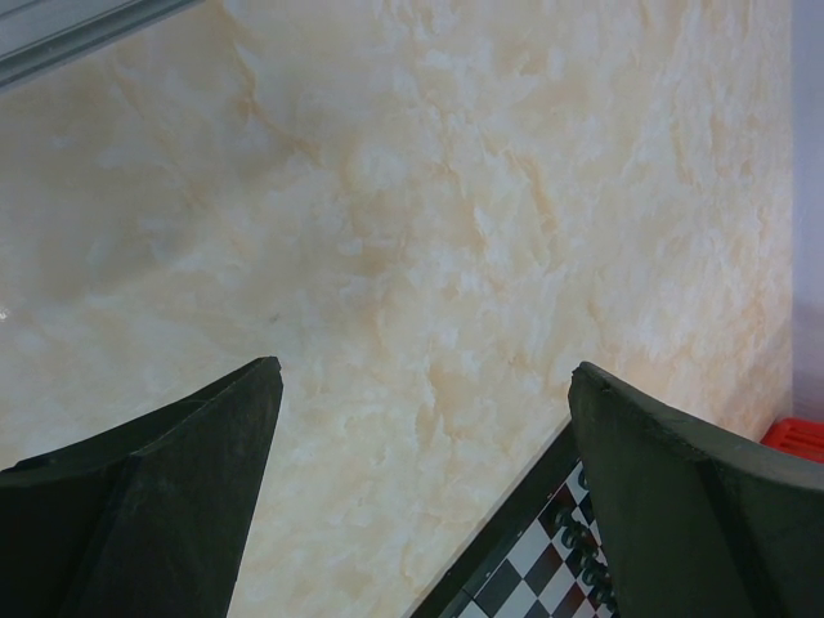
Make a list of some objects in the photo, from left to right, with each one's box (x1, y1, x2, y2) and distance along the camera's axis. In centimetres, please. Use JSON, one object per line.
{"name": "black and white chessboard", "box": [460, 462, 618, 618], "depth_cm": 35.7}
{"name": "black chess piece", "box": [554, 507, 574, 529], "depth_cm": 34.6}
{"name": "black chess piece", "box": [561, 520, 596, 555], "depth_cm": 36.2}
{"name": "black chess piece", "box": [581, 568, 600, 587], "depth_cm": 38.5}
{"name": "black chess piece", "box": [581, 552, 604, 573], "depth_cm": 38.4}

